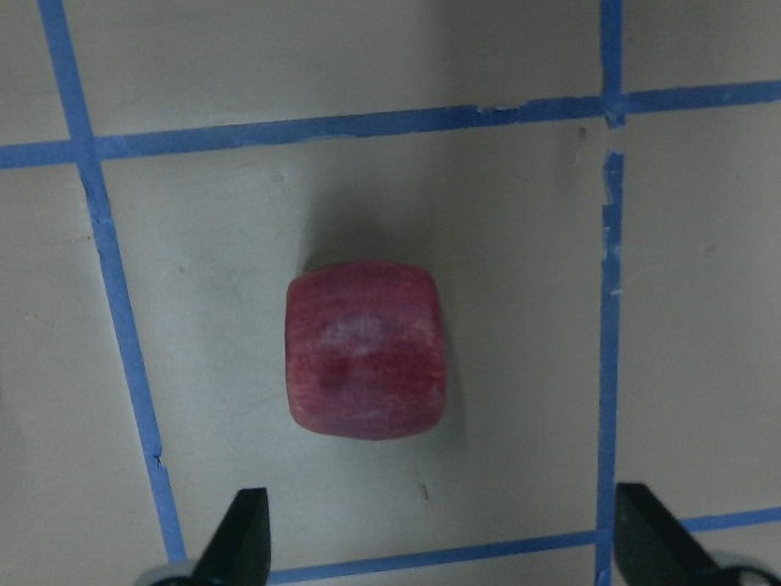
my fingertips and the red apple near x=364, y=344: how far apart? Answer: about 70 millimetres
